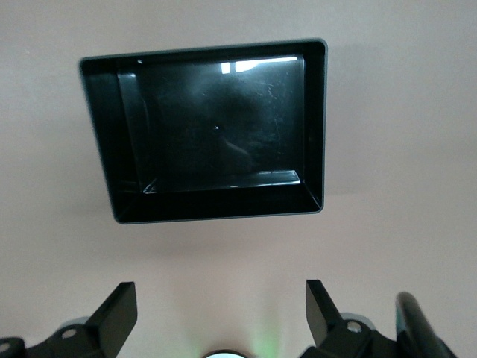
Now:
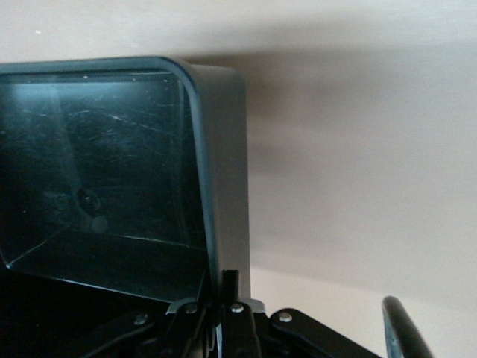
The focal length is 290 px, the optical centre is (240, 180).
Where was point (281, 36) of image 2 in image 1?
[123, 39]
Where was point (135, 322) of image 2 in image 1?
on the gripper
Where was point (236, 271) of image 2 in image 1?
on the gripper
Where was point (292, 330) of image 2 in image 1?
on the gripper
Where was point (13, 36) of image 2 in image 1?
out of view
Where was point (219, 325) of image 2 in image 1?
on the gripper
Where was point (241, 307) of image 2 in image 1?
on the gripper
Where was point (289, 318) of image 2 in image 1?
on the gripper
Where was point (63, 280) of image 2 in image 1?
out of view
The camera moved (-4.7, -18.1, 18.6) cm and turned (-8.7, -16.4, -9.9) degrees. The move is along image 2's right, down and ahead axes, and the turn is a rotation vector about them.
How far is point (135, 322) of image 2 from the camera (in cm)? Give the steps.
Same point in image 1: it moves with the camera, so can't triangulate
Depth ≈ 10.6 cm
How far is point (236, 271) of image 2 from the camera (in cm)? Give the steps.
Same point in image 1: it moves with the camera, so can't triangulate
Depth ≈ 15.5 cm
